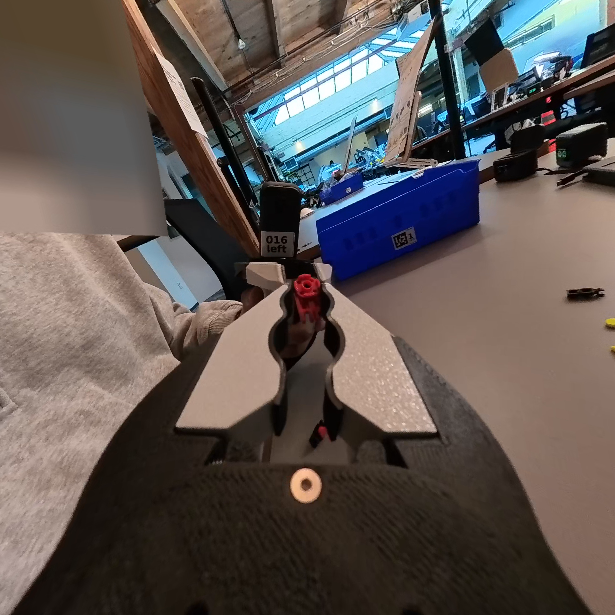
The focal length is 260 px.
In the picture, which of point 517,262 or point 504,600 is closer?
point 504,600

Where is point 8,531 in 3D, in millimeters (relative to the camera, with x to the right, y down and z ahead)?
(-145, 109, 125)

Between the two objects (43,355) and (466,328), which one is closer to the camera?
(43,355)

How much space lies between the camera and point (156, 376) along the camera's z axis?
284 mm

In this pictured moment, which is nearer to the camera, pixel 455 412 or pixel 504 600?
pixel 504 600

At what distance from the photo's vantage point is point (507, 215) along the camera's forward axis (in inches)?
17.08

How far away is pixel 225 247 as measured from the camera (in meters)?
1.30

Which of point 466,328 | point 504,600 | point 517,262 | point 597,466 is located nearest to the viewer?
point 504,600

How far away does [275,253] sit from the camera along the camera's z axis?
0.30 metres

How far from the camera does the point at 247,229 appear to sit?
1.86m

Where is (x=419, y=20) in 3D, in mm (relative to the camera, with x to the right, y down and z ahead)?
(1937, -4973, 4463)

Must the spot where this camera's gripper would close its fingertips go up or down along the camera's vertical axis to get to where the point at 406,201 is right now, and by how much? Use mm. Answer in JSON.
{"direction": "up", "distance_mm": 162}

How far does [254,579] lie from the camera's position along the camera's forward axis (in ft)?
0.13

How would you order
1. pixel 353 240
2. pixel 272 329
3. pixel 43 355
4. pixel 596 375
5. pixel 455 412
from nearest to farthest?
pixel 455 412
pixel 272 329
pixel 596 375
pixel 43 355
pixel 353 240

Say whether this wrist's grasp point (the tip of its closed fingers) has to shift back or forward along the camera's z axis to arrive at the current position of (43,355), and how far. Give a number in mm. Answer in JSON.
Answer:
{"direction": "forward", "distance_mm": 46}

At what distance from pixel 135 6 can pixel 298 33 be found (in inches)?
185.42

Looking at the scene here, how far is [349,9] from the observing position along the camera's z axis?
4.66 metres

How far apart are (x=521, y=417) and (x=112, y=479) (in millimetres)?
207

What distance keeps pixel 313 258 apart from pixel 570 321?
0.62 metres

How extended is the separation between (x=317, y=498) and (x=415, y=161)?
1.39m

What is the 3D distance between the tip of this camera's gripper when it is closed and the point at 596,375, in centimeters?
19.2

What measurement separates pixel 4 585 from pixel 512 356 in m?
0.31

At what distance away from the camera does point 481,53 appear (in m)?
2.02

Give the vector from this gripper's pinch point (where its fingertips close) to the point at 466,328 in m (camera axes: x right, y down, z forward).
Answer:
(0.153, 0.034, 0.096)

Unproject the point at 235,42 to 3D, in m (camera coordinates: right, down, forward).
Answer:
(-1.177, -4.354, 4.244)

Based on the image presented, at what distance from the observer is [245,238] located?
1876mm

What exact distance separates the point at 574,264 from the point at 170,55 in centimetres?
568.5
